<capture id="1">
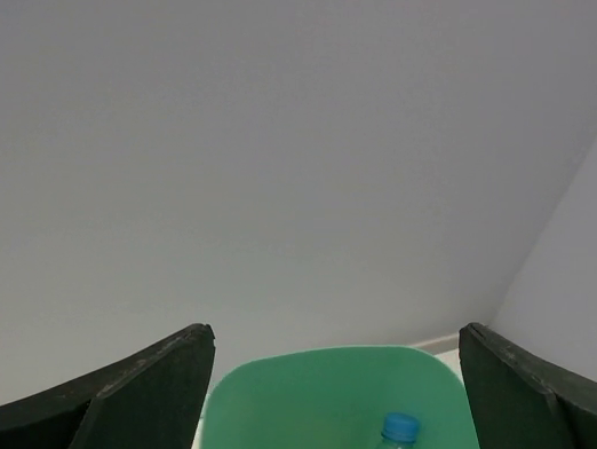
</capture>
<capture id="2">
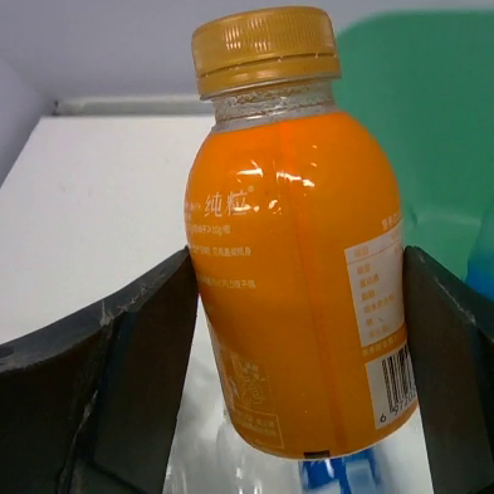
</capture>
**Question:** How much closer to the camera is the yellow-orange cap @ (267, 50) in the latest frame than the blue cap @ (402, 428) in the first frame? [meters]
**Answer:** 0.282

